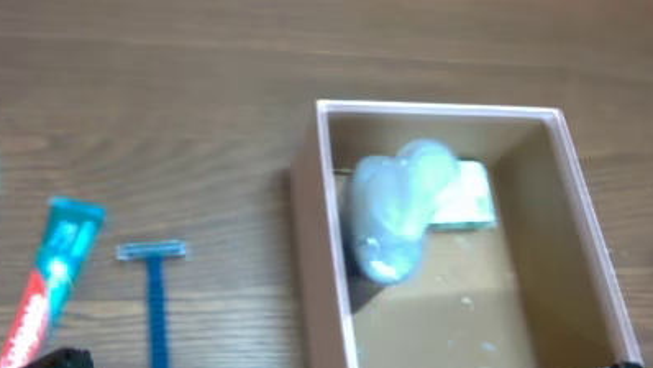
the point at (x=291, y=304) z-depth - 38.8 cm.
depth to the point at (x=642, y=35) - 61.1 cm.
viewer distance to the point at (x=125, y=55) - 44.0 cm.
the point at (x=481, y=124) distance from viewpoint - 38.2 cm.
Euclidean the point at (x=642, y=35)–the point at (x=481, y=124) - 37.0 cm.
real distance the point at (x=51, y=230) to the point at (x=28, y=30) - 17.5 cm.
the point at (x=28, y=30) depth from viewpoint - 42.8 cm.
est. distance the point at (x=125, y=55) to the point at (x=634, y=230) - 48.0 cm.
